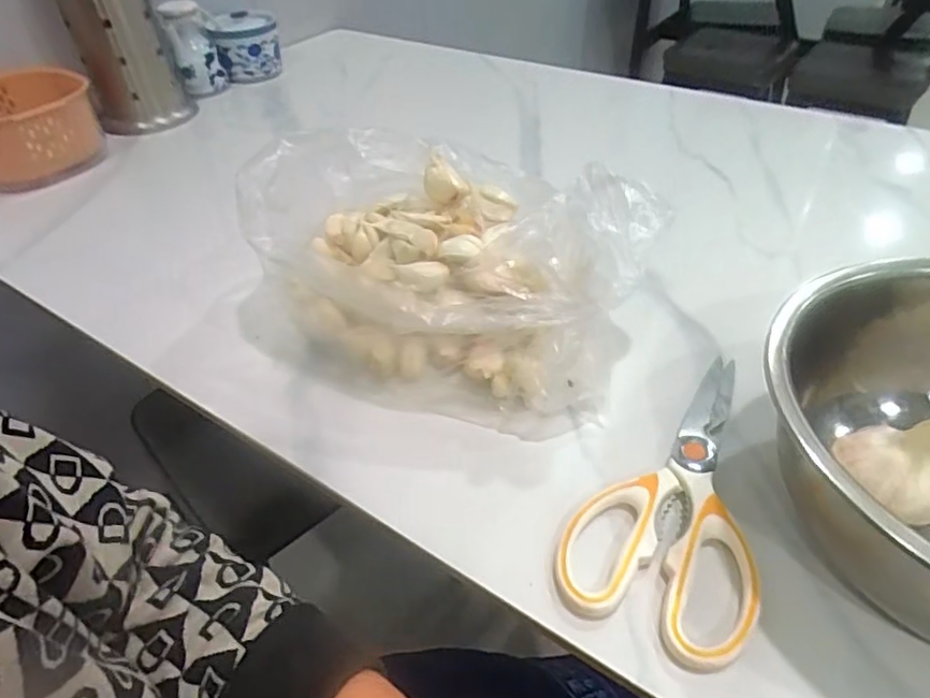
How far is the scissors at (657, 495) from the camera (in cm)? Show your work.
Edges: (703, 377), (733, 661)
True span parallel to the image plane ≈ 15.9 cm
Span in the image = √((733 - 703)² + (661 - 377)²) = 286 px
Focal length ≈ 610 px
Distance from the camera = focal length · true span / span in the image = 610 · 15.9 / 286 = 33.9 cm
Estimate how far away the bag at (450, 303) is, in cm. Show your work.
Edges: (237, 176), (642, 271)
True span parallel to the image plane ≈ 29.1 cm
Span in the image = √((642 - 237)² + (271 - 176)²) = 416 px
Distance from the camera = focal length · true span / span in the image = 610 · 29.1 / 416 = 42.7 cm
